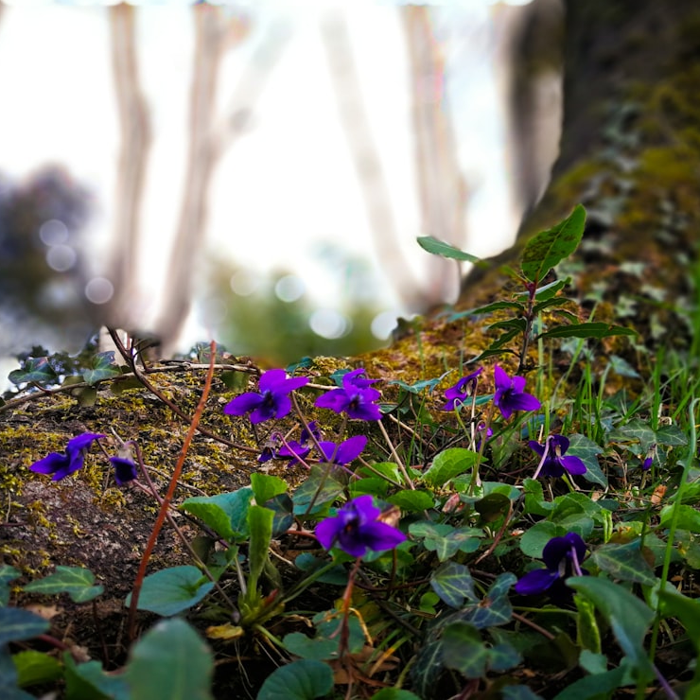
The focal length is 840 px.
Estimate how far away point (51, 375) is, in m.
0.28
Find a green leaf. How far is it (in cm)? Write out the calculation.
Pixel: (620, 615)
Edges: (590, 577), (649, 670)
Apparent size = sqrt((649 - 590)^2 + (670 - 577)^2) = 110 px
Physical size: about 2.2 cm
Depth = focal length * physical size / apparent size = 840 * 2.2 / 110 = 16.8 cm
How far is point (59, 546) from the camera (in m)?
0.24
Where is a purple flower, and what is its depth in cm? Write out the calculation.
Pixel: (358, 529)
Edges: (316, 527), (406, 535)
Apparent size = sqrt((406 - 316)^2 + (535 - 527)^2) = 90 px
Physical size: about 2.0 cm
Depth = focal length * physical size / apparent size = 840 * 2.0 / 90 = 18.7 cm
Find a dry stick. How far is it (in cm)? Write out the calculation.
Pixel: (167, 497)
Edges: (128, 636), (216, 343)
Apparent size = sqrt((216 - 128)^2 + (636 - 343)^2) = 306 px
Physical size: about 7.4 cm
Depth = focal length * physical size / apparent size = 840 * 7.4 / 306 = 20.3 cm
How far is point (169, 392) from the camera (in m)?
0.30
